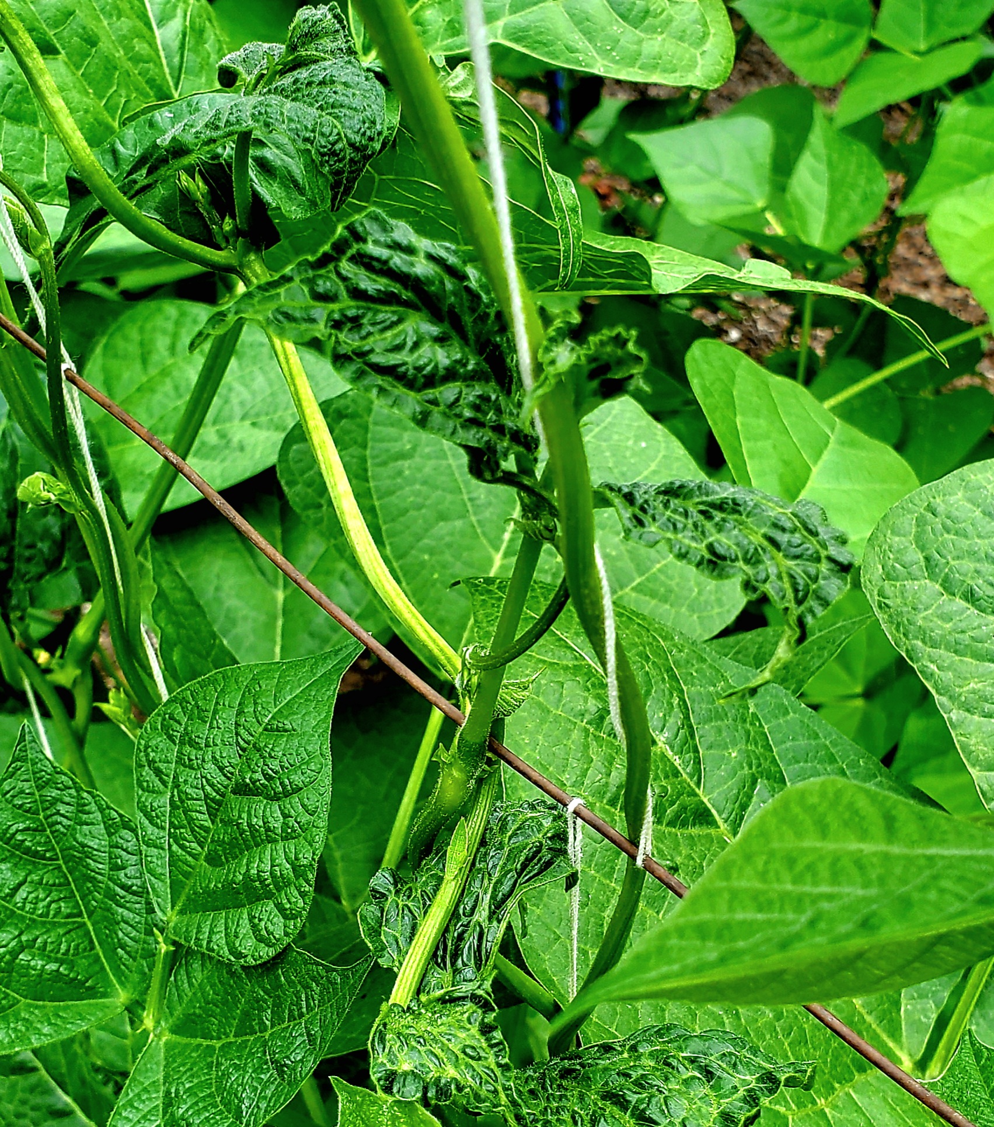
Actual length of the green stem @ (163, 483), please. [cm] Round it.
roughly 12 centimetres
Actual length of the yellow-green stem @ (351, 508), please. [cm] Round it.
roughly 9 centimetres
How far into the scene is the white twine @ (575, 890), counting from the camera? [cm] Round it.
roughly 38 centimetres
Can you tell whether the broad green leaf @ (673, 722) is broader than 17 centimetres?
no
I'm wondering how far the green stem @ (163, 483) is from the white twine @ (575, 890). [cm] Round it.
roughly 19 centimetres
The broad green leaf @ (673, 722) to the yellow-green stem @ (351, 508), how far? [cm] Round it.
roughly 12 centimetres
